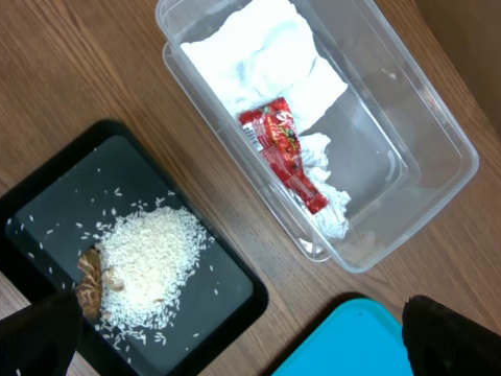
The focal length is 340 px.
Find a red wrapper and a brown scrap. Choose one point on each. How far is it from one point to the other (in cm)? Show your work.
Red wrapper: at (282, 151), depth ≈ 37.3 cm
Brown scrap: at (93, 282), depth ≈ 35.9 cm
Gap in the image plane ≈ 24.6 cm
Depth gap = 37.3 − 35.9 = 1.4 cm
Straight-line distance = √(gap in the image plane² + depth gap²) = √(24.6² + 1.4²) = 24.6 cm
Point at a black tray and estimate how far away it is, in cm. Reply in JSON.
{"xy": [36, 226], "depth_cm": 37.1}
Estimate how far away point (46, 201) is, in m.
0.374
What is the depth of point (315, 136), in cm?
40.5
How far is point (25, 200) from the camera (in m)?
0.369
